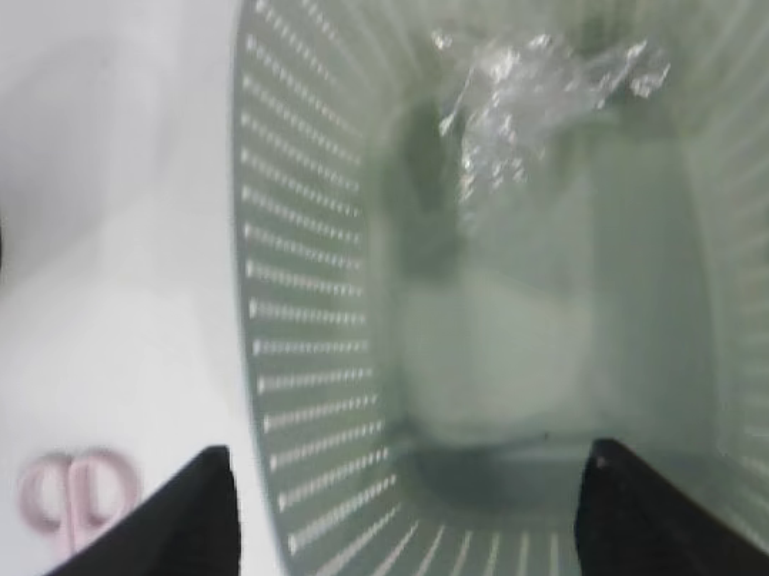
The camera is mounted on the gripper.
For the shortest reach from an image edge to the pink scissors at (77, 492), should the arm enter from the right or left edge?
left

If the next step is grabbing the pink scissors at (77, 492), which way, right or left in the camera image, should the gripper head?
left

